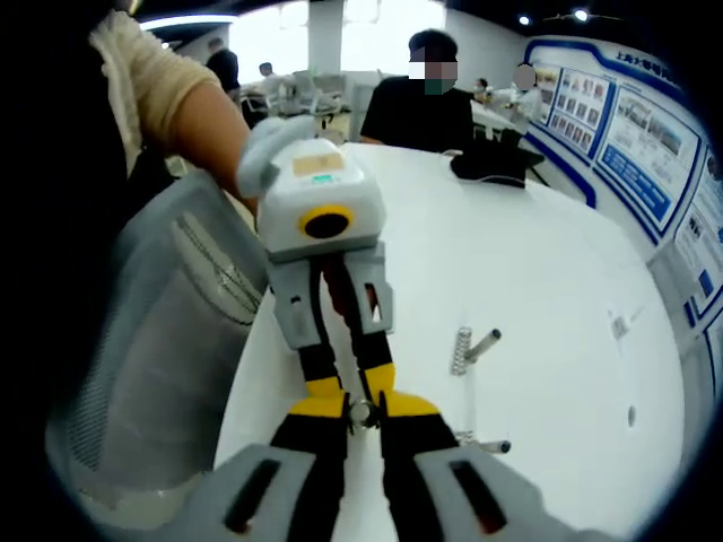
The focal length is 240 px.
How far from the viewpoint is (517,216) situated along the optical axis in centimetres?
41.6

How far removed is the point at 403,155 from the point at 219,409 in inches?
25.40

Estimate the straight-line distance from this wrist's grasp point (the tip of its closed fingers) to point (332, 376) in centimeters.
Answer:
2.8

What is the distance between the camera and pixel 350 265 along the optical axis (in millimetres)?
160

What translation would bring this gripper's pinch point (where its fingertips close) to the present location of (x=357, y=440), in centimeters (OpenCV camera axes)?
(-1.1, 8.1, 5.0)

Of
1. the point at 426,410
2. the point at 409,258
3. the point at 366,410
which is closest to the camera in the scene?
the point at 426,410

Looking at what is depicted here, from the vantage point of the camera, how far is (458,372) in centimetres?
21.9

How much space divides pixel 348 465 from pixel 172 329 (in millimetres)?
216

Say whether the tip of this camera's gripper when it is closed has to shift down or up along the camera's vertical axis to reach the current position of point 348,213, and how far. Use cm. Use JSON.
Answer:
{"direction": "up", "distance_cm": 9.4}

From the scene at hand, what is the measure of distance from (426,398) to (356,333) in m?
0.114

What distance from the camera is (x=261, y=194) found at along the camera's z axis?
12.1 cm

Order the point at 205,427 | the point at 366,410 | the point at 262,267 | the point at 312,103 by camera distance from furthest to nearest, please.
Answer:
the point at 312,103 → the point at 262,267 → the point at 205,427 → the point at 366,410

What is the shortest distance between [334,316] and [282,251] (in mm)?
132

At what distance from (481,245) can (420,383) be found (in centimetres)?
24.3

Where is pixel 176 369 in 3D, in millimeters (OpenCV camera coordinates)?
(-194, 94, 175)

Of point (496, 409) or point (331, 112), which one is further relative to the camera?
point (331, 112)

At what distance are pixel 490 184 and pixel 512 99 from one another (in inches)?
79.56

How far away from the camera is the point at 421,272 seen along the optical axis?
30.2 cm

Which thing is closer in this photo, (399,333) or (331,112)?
(399,333)

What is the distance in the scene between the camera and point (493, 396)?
0.661 ft

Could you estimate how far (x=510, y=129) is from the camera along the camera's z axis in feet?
4.867

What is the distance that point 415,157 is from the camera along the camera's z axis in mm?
547

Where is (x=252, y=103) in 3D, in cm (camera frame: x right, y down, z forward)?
(-162.6, -253.6, 244.8)

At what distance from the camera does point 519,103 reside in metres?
1.394

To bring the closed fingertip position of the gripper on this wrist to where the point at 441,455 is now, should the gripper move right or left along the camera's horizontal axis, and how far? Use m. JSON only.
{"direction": "right", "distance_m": 0.017}

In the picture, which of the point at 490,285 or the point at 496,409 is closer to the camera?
the point at 496,409

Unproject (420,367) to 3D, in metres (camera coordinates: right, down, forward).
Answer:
(0.056, 0.089, 0.223)
